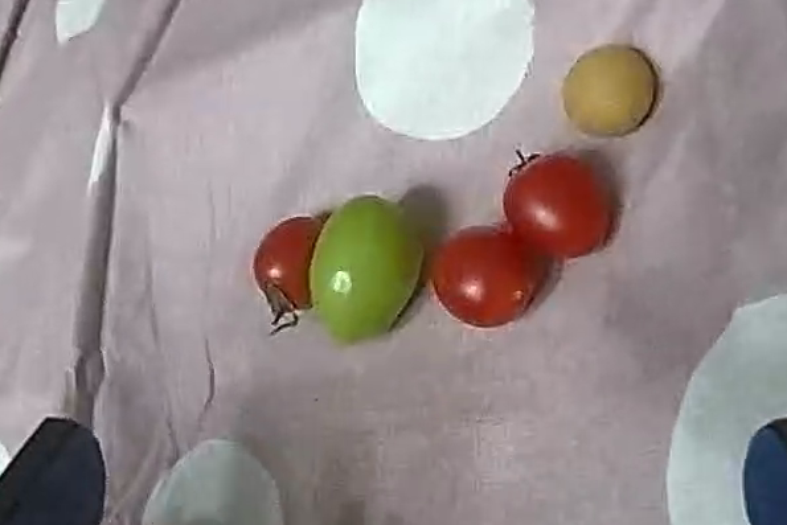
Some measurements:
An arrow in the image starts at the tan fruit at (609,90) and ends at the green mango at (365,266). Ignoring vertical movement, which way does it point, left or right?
left
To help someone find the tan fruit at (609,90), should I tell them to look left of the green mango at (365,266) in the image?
no
